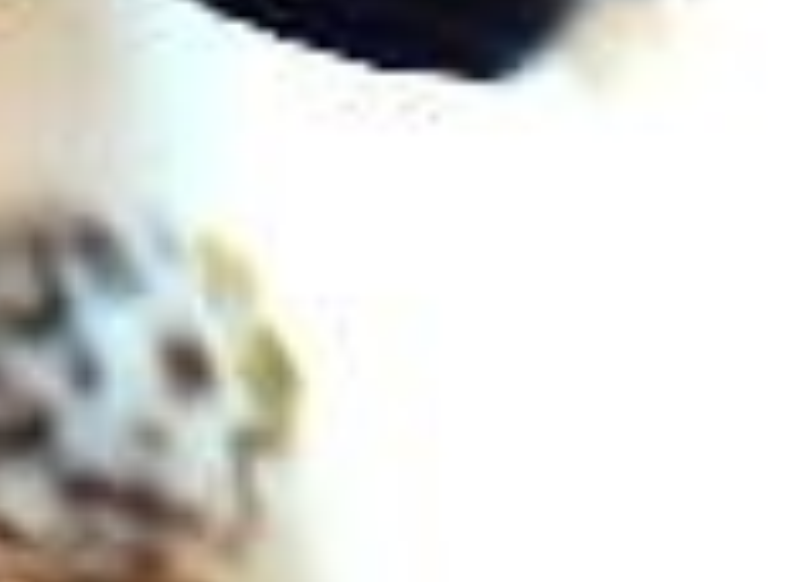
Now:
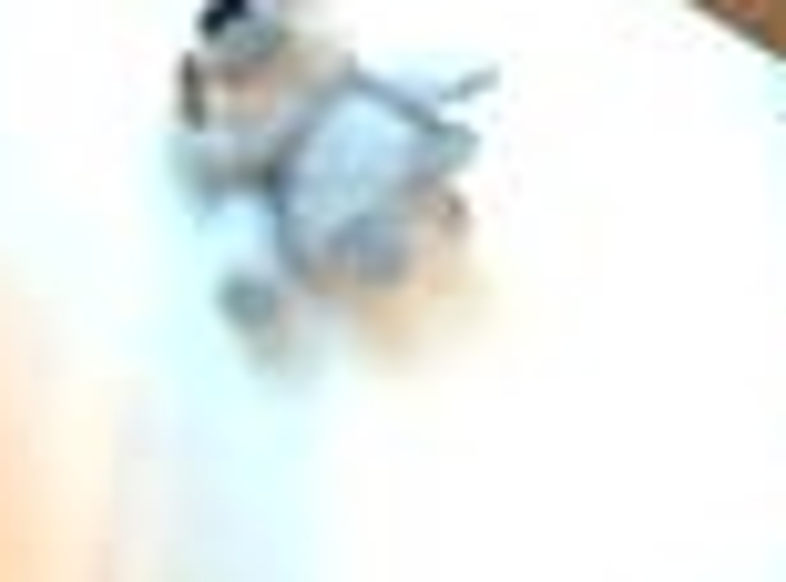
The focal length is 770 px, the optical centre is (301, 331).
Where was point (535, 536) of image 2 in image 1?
[701, 340]
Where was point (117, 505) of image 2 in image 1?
[276, 170]
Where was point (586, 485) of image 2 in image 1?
[757, 303]
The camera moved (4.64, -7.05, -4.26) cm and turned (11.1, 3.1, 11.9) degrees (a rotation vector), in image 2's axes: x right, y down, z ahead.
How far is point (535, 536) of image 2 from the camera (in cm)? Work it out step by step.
Match in image 1: (701, 340)
Lens distortion: too large to triangulate
Estimated depth ~ 36.2 cm
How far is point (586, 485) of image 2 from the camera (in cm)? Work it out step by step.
Match in image 1: (757, 303)
Lens distortion: too large to triangulate
Estimated depth ~ 38.0 cm
